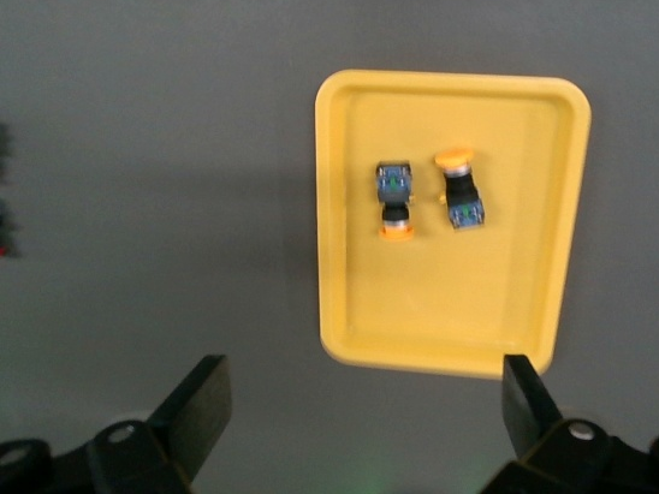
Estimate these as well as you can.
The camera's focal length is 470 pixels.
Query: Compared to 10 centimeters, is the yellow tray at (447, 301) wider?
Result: Yes
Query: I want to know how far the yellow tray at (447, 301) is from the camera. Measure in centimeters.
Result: I'd estimate 54.6 centimeters.
